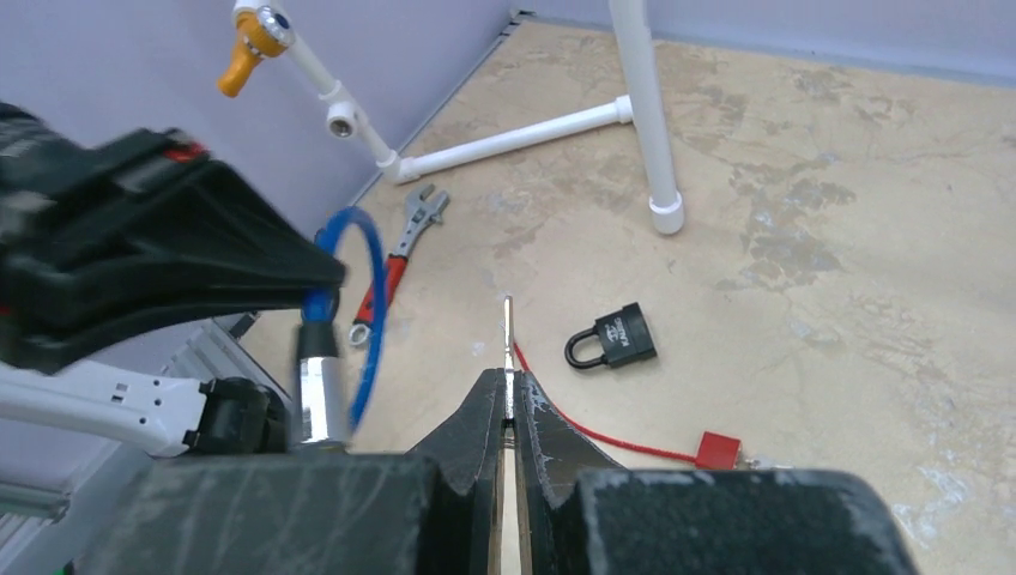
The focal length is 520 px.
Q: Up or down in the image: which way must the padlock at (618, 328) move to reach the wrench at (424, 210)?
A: up
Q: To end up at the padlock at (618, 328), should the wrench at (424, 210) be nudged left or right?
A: right
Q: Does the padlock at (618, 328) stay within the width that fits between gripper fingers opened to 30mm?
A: no
